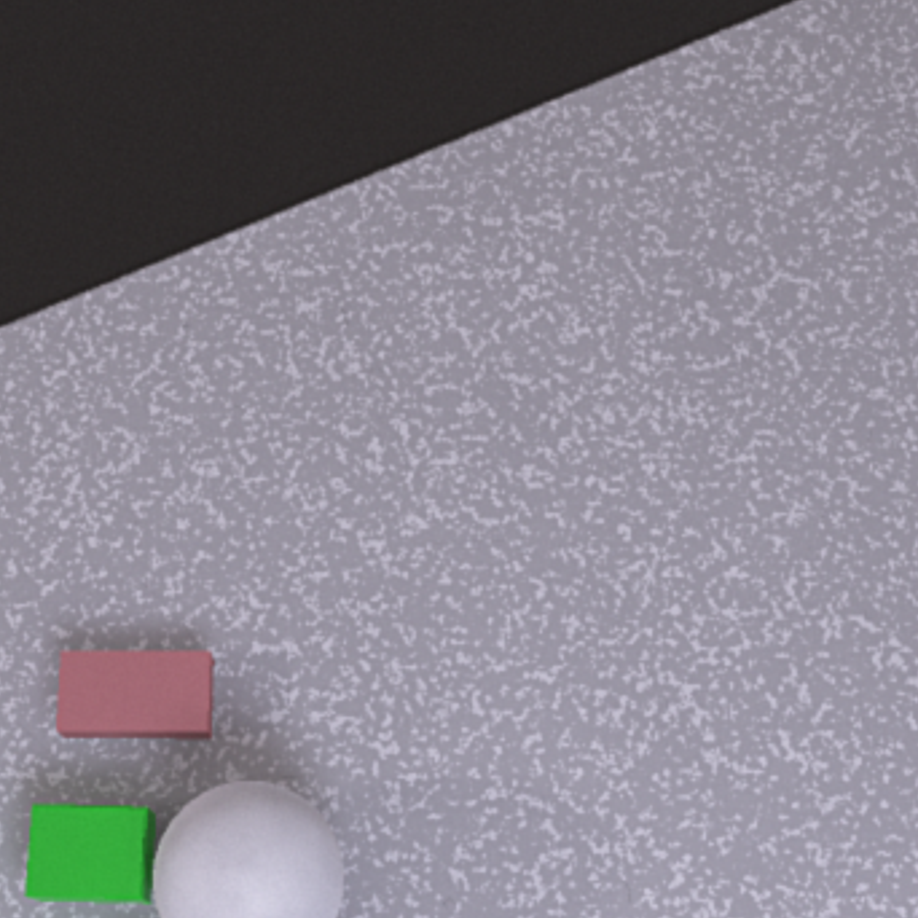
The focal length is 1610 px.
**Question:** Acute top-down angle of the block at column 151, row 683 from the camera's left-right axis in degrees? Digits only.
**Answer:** 1

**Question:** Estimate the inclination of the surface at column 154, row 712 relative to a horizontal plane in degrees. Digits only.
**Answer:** 0

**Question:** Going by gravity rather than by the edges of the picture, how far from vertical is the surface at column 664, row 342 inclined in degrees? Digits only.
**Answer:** 90

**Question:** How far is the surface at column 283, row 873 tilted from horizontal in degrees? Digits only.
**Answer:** 24

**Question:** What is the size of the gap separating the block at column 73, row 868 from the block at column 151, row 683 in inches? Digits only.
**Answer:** 1.1

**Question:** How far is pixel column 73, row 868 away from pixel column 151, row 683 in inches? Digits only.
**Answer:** 2.9

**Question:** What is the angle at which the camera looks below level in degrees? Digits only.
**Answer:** 70

